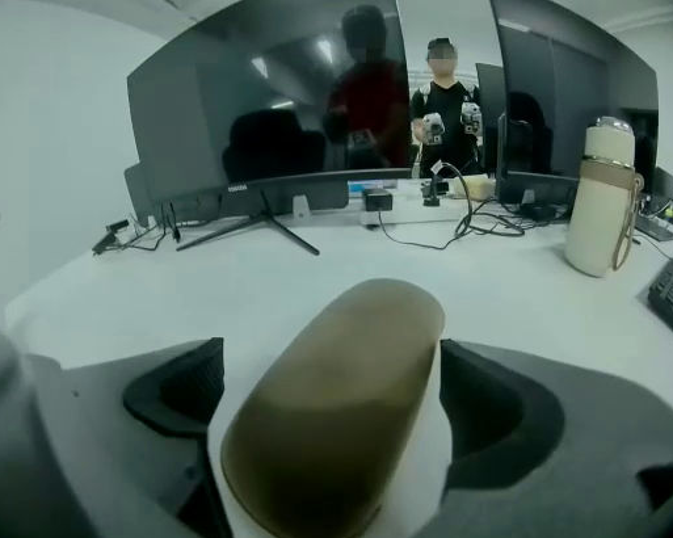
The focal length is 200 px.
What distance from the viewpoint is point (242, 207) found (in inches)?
19.88

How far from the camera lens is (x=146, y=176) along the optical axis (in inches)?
13.25

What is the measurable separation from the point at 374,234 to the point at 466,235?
0.172 metres

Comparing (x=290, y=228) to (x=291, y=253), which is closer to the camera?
(x=291, y=253)

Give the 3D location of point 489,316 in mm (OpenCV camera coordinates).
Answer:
(153, 51, 172)

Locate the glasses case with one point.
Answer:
(343,441)

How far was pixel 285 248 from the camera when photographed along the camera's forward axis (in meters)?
0.327

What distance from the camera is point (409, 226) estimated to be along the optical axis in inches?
14.93

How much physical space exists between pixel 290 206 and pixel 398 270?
35.1cm

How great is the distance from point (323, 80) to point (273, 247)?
0.286 metres

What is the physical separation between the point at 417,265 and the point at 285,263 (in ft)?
0.621

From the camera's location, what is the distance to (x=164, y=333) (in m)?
0.171

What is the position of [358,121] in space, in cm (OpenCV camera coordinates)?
(3.6, -22.0, 25.0)

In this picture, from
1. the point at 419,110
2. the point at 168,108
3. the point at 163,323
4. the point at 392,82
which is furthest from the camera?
the point at 419,110

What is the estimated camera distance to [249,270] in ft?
0.901

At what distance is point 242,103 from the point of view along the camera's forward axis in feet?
0.810

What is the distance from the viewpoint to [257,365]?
0.493 feet
